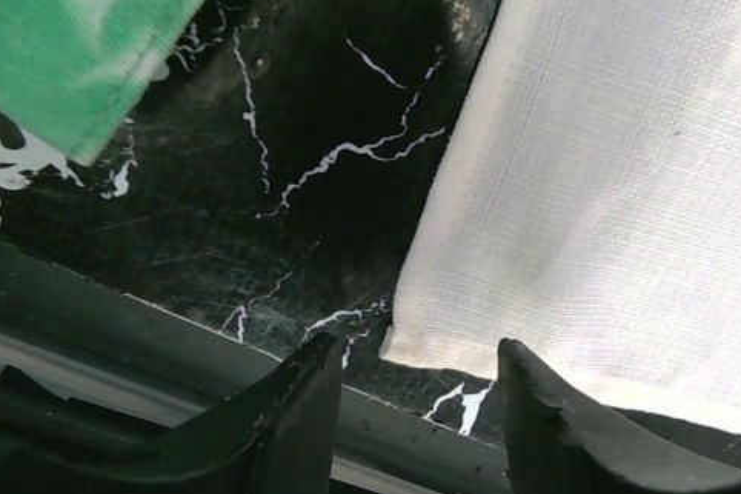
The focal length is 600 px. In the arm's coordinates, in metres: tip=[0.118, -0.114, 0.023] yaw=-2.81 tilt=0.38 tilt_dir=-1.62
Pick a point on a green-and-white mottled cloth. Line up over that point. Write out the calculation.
Green-and-white mottled cloth: at (66, 0)
Where the gripper would land: (413, 316)
Offset right in the picture ~ -0.056 m
Offset up in the picture ~ 0.082 m
Picture right, in the arm's axes = (cos(yaw), sin(yaw)) = (cos(-2.81), sin(-2.81)) = (-0.946, -0.326)
Picture up, in the arm's axes = (-sin(yaw), cos(yaw)) = (0.326, -0.946)
Move = offset right * picture right + offset up * picture up = -0.056 * (-0.946, -0.326) + 0.082 * (0.326, -0.946) = (0.080, -0.059) m
Goal = tip + move = (0.118, -0.114) + (0.080, -0.059) = (0.198, -0.173) m
Length of the move = sqrt(0.080**2 + (-0.059)**2) = 0.099 m
Lined up before moving (within 0.02 m)? 0.099 >= 0.02, so no
